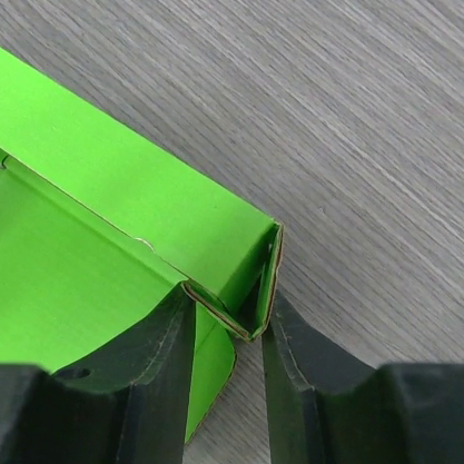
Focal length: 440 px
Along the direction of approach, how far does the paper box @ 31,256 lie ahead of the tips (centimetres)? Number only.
2.9
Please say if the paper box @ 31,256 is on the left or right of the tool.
left
